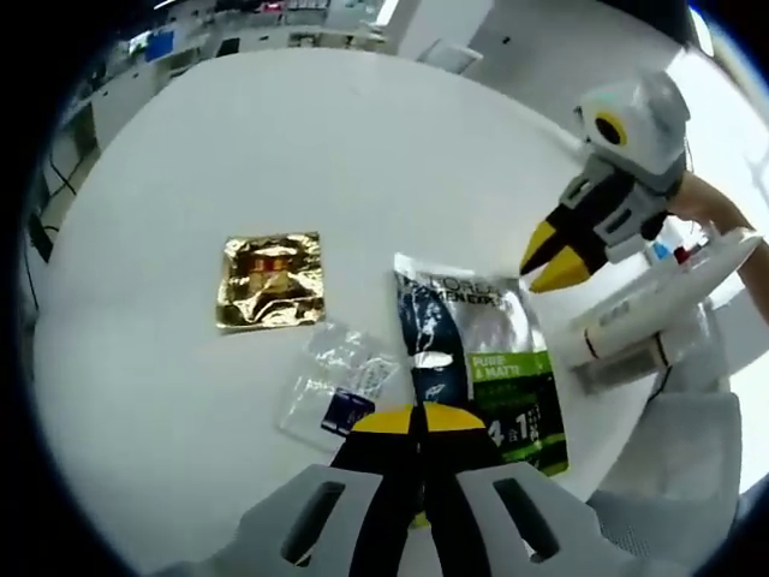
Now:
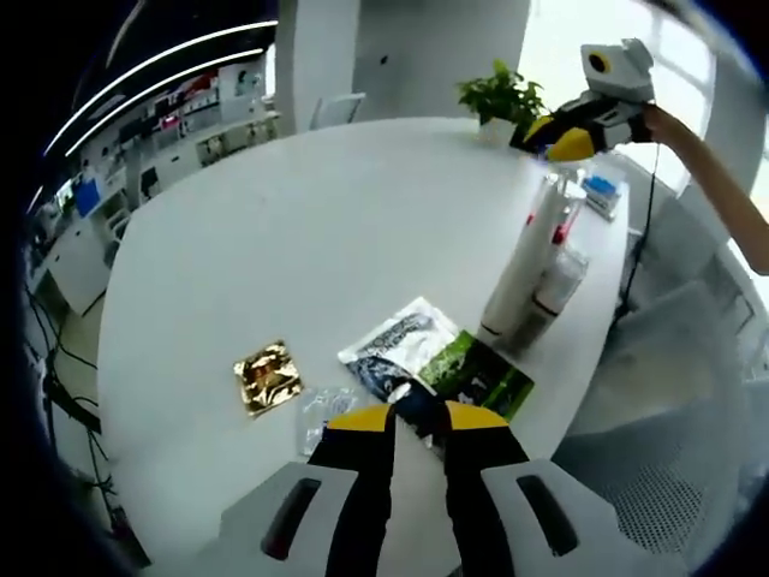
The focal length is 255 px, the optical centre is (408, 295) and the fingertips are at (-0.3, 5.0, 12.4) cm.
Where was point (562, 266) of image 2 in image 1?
[700, 315]
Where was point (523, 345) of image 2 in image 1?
[605, 381]
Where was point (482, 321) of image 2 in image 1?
[588, 332]
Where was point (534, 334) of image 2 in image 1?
[629, 374]
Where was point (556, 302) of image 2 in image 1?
[674, 352]
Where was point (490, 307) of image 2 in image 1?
[612, 320]
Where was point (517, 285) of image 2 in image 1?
[660, 314]
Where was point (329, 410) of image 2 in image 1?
[352, 375]
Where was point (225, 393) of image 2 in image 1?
[204, 282]
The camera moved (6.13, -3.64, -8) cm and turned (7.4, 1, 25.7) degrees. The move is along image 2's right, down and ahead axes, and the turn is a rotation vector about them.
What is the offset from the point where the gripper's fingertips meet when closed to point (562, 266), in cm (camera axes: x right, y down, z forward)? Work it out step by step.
In image 1: (700, 315)
Lens distortion: too large to triangulate
Depth by eye ≈ 16.8 cm
Right of the camera ≈ 11.8 cm
Down from the camera ≈ -2.2 cm
Offset = (right, down, depth) - fingertips = (11.8, -2.2, 16.8) - (-0.3, 5.0, 12.4) = (12.1, -7.2, 4.4) cm
Between the fingers? no
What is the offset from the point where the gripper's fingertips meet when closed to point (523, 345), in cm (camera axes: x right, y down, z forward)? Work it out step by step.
In image 1: (605, 381)
Lens distortion: too large to triangulate
Depth by eye ≈ 22.5 cm
Right of the camera ≈ 11.1 cm
Down from the camera ≈ 4.8 cm
Offset = (right, down, depth) - fingertips = (11.1, 4.8, 22.5) - (-0.3, 5.0, 12.4) = (11.4, -0.2, 10.1) cm
Between the fingers? no
